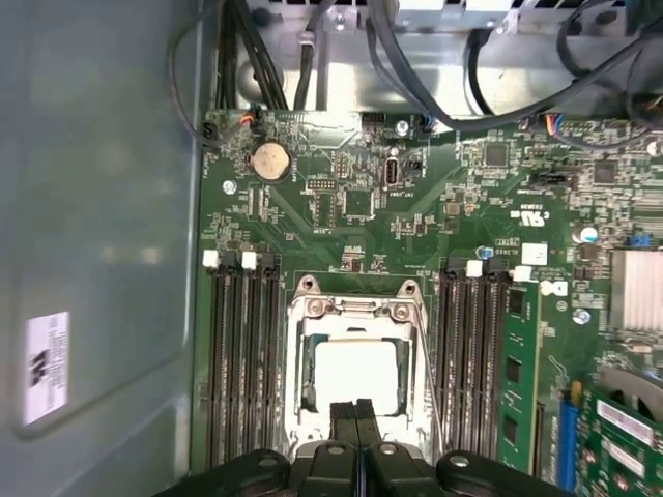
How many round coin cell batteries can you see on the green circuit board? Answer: There is one coin cell battery on the board.
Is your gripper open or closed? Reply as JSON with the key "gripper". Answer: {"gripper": "closed"}
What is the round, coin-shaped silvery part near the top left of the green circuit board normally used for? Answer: It is a coin cell battery, normally used to keep the board's clock and settings powered when the computer is off.
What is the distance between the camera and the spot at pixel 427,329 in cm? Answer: 22.2
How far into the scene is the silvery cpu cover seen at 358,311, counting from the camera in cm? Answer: 22.0
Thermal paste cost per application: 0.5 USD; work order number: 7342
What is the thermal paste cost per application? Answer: 0.5 USD
